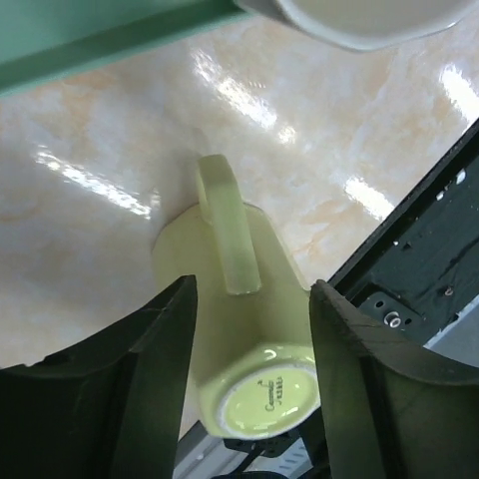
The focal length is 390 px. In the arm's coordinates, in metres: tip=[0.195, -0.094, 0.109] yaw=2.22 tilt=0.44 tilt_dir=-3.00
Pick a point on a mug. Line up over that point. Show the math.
Mug: pixel (253, 388)
Where the gripper would land: (242, 268)
Gap right in the picture ≈ -0.002 m
Gap up in the picture ≈ -0.036 m
Picture right, in the arm's axes = (cos(yaw), sin(yaw)) = (cos(2.22), sin(2.22)) = (-0.605, 0.797)
Picture up, in the arm's axes = (-sin(yaw), cos(yaw)) = (-0.797, -0.605)
Move = gap right · picture right + gap up · picture up = -0.002 · (-0.605, 0.797) + (-0.036) · (-0.797, -0.605) = (0.030, 0.020) m
Target = tip + move = (0.195, -0.094) + (0.030, 0.020) = (0.225, -0.074) m
Length of the move = √(0.030² + 0.020²) = 0.036 m
Lined up to begin with (within 0.02 m)? 0.036 ≥ 0.02, so no
